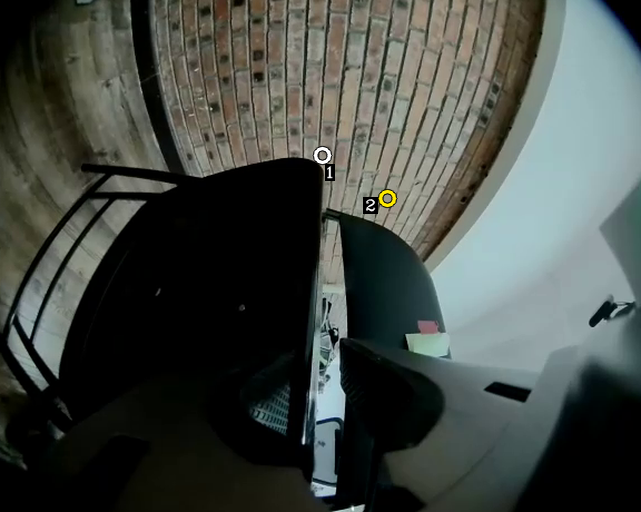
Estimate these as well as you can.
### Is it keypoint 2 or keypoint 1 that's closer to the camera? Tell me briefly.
Closer: keypoint 1

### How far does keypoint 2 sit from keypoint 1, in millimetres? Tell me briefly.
Approximately 344 mm.

